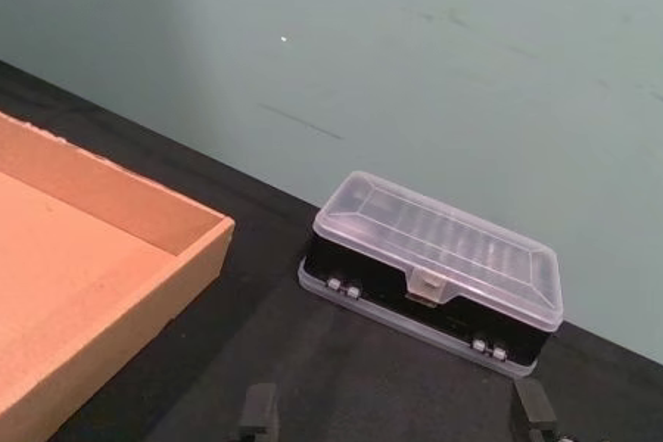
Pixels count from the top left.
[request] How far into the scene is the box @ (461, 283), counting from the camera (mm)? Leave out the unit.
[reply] 332
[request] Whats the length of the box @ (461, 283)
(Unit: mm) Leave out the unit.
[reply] 151
